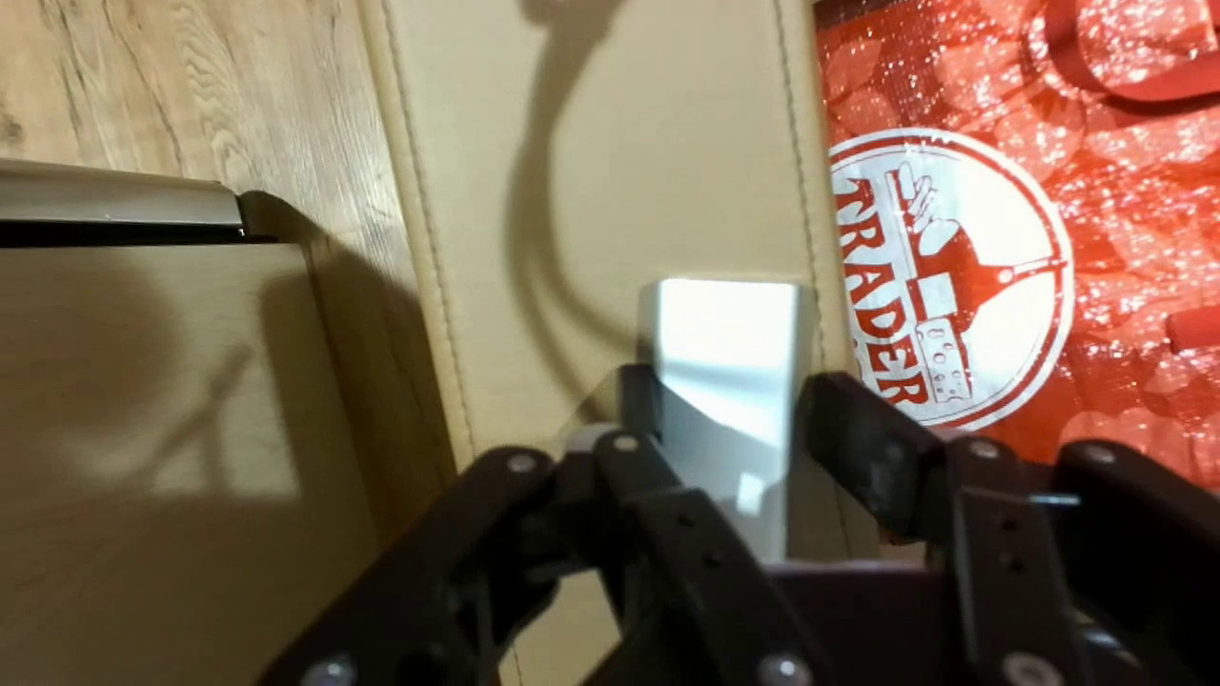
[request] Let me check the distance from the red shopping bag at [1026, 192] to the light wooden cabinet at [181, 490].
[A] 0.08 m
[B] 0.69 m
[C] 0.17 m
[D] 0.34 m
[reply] [B]
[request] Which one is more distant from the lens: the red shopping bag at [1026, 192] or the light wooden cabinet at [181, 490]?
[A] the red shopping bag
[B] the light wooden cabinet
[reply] [B]
